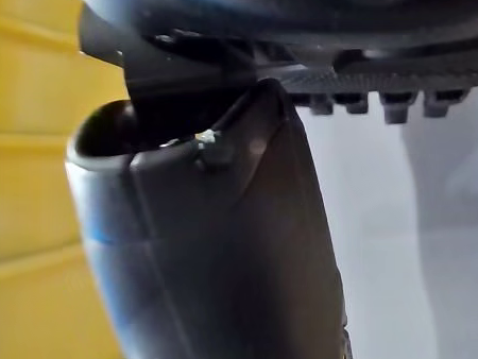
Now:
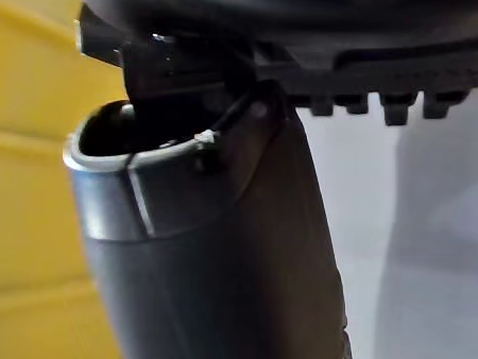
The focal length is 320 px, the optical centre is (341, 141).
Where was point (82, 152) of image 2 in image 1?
on the gripper
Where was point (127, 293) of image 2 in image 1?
on the gripper
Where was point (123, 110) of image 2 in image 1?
on the gripper
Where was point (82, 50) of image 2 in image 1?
on the gripper
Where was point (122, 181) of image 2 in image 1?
on the gripper
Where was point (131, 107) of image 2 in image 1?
on the gripper
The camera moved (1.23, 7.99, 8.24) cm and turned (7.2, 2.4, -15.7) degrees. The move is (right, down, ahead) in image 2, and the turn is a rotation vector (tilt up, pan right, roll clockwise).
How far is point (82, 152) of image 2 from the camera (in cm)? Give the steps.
Same point in image 1: it moves with the camera, so can't triangulate
Depth ≈ 6.0 cm
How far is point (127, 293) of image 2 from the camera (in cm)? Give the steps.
Same point in image 1: it moves with the camera, so can't triangulate
Depth ≈ 7.2 cm
